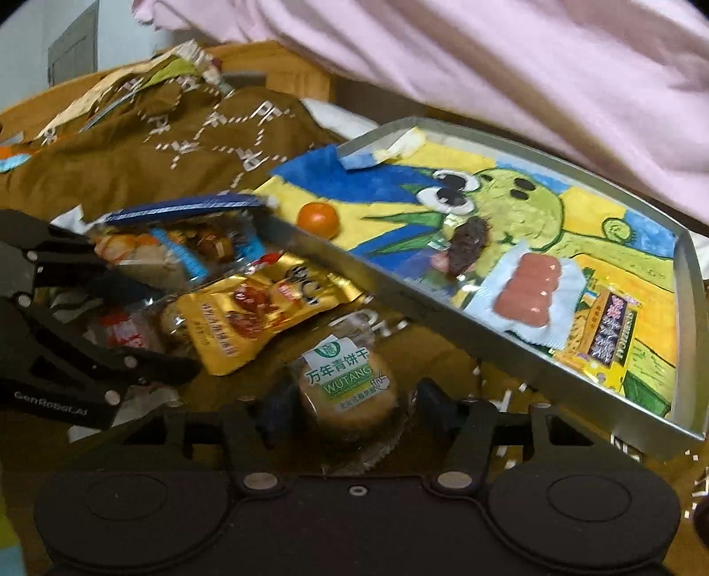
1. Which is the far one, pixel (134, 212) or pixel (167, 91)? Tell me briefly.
Pixel (167, 91), by depth.
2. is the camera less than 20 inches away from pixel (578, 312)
Yep
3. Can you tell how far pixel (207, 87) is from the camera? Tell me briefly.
I'd say 13.3 inches.
